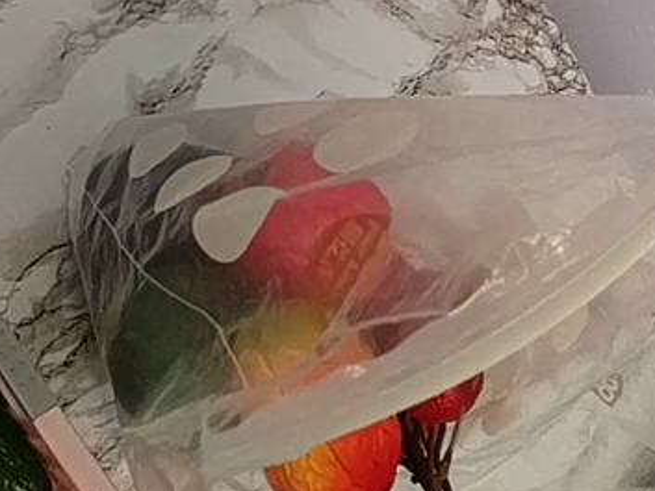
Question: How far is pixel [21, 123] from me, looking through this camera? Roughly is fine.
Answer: 11 in.

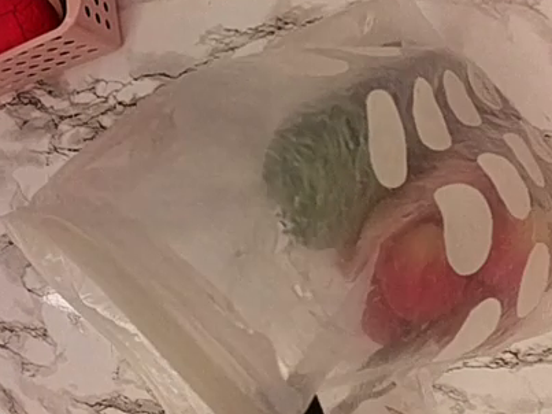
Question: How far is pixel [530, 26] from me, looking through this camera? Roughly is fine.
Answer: 11 in.

